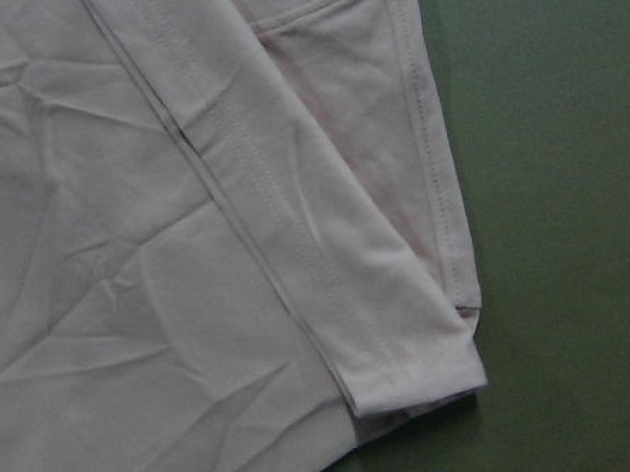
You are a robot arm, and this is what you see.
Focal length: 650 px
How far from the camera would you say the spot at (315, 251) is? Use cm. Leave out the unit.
24.4

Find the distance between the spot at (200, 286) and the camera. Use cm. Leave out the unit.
25.2

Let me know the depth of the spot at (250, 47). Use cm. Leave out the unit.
24.7

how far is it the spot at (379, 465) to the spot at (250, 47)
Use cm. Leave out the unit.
16.5

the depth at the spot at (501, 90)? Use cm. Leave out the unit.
23.4

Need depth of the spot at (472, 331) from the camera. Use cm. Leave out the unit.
23.9

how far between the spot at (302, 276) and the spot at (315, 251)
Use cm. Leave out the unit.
1.1

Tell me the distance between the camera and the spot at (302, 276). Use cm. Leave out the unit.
24.6

